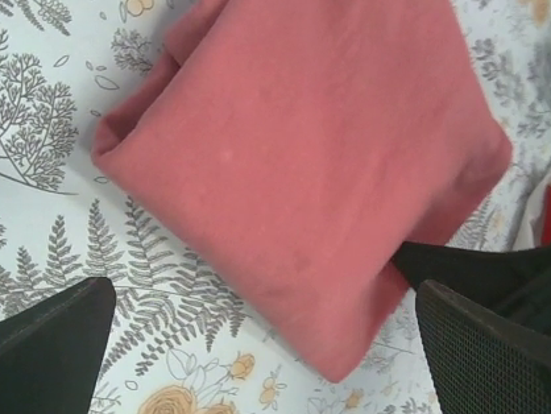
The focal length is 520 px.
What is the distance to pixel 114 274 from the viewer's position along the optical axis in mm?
253

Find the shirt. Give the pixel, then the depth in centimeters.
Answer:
[314, 133], 26.9 centimeters

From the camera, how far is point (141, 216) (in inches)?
10.05

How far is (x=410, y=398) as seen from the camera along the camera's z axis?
19.01 inches

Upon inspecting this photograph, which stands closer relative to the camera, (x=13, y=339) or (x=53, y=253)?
(x=13, y=339)

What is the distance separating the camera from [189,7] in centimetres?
24.4

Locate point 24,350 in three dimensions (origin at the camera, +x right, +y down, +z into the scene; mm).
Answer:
(-48, 27, 95)

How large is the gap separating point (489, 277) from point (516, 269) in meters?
0.016

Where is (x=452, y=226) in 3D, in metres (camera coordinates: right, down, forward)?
(0.130, 0.014, 0.380)

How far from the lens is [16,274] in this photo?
22.2 cm

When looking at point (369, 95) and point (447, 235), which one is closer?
point (369, 95)

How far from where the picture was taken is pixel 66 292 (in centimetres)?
12.8

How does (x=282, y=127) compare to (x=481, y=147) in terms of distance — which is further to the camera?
(x=481, y=147)

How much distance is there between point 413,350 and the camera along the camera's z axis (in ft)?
1.516

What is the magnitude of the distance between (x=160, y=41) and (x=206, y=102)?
0.139ft

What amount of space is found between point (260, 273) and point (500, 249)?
1.137ft

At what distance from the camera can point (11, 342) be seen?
0.093m

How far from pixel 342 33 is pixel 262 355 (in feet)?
0.663
